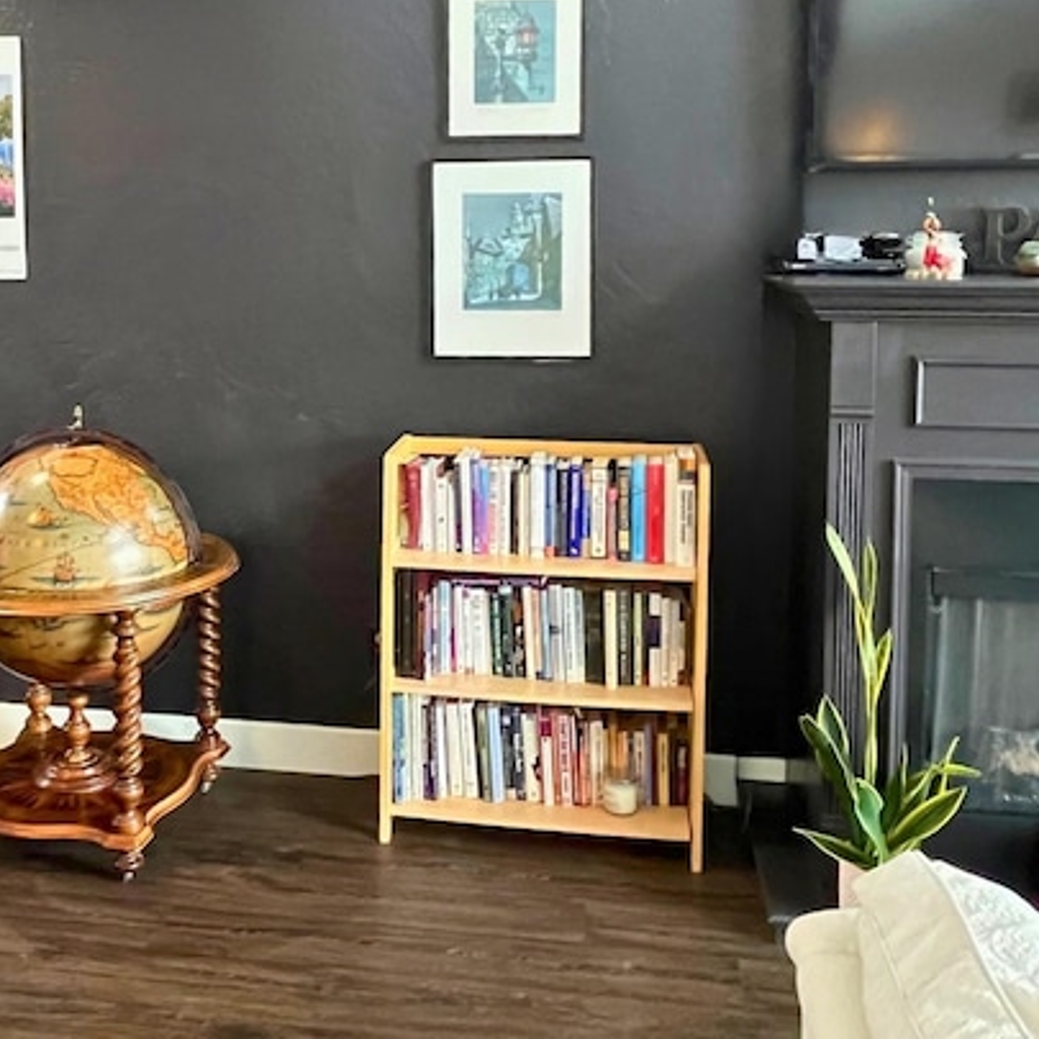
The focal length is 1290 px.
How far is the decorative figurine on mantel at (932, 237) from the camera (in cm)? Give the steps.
Edges: (932, 198), (932, 279)
Real size ~ 16.2 cm
Apparent size = 279 - 198 = 81 px
Depth = focal length * real size / apparent size = 1290 * 16.2 / 81 = 258.0 cm
